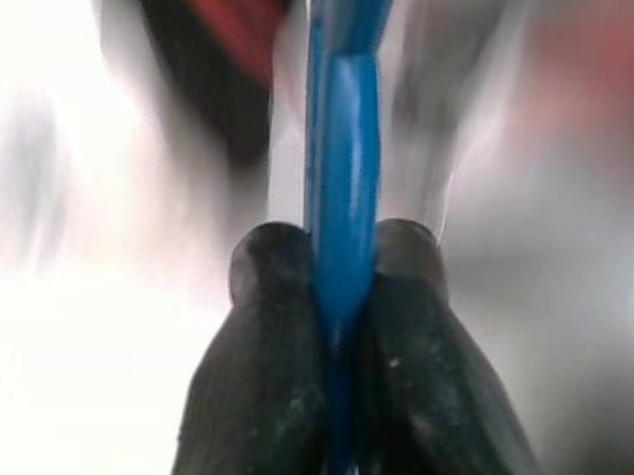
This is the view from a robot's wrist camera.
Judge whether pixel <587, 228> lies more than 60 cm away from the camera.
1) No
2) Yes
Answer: 2
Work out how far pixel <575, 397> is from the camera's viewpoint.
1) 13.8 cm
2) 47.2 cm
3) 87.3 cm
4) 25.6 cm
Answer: 3
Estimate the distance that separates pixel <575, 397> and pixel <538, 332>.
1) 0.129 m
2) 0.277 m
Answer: 1
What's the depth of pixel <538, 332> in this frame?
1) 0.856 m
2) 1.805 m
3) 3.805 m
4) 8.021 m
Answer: 1
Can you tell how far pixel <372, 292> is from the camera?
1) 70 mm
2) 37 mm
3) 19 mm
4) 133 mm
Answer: 1
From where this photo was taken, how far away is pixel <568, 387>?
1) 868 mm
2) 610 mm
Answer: 1
